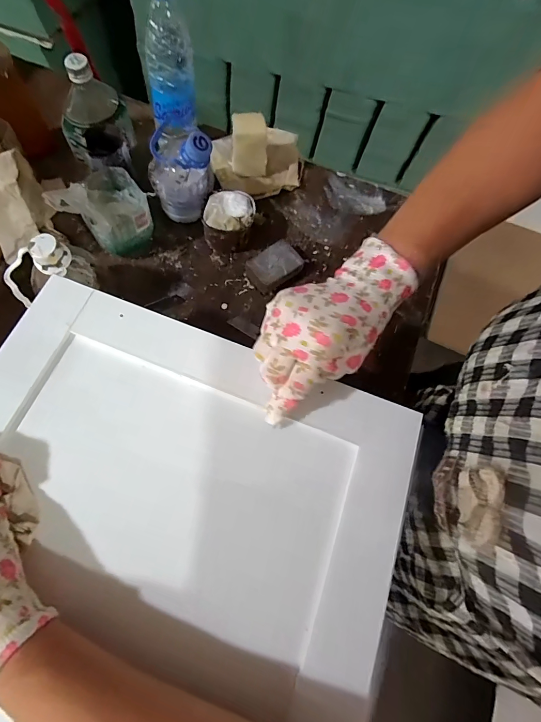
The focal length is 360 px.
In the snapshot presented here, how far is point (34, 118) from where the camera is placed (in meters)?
0.472

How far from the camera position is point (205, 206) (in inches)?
18.18

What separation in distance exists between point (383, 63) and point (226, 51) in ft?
1.291

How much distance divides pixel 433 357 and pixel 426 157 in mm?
600

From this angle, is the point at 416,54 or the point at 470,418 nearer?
the point at 470,418

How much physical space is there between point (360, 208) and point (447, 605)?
50.5cm

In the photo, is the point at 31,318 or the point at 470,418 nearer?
the point at 470,418

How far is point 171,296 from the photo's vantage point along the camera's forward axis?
466 millimetres

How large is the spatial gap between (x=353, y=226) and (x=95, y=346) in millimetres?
420

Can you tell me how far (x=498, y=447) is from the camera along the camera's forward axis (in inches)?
8.90

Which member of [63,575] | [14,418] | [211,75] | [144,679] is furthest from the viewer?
[211,75]

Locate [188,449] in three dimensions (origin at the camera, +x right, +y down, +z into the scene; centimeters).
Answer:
(-6.9, 7.1, 28.5)

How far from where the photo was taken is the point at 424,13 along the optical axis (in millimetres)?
752

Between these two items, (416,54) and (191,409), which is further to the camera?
(416,54)

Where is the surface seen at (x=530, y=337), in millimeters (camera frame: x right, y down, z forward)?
(156, -15, 234)

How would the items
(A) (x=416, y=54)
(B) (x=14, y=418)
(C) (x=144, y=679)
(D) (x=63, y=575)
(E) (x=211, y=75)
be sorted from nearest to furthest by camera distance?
(C) (x=144, y=679) < (D) (x=63, y=575) < (B) (x=14, y=418) < (A) (x=416, y=54) < (E) (x=211, y=75)

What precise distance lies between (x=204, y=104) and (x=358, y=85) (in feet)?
1.436

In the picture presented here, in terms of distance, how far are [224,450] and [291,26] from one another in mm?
1003

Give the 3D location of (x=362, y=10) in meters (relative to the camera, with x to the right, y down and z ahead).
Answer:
(0.193, -0.761, 0.767)

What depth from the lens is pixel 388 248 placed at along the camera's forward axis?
285 millimetres

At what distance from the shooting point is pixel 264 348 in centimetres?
27.3

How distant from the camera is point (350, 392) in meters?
0.312

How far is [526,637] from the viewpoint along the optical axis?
0.200m
